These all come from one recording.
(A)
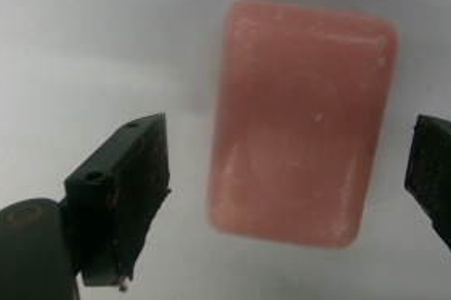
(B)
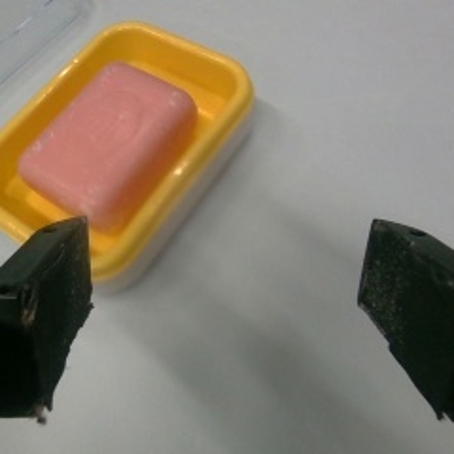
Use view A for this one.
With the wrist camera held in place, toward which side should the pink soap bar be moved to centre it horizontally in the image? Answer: left
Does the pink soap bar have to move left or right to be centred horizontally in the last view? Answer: right
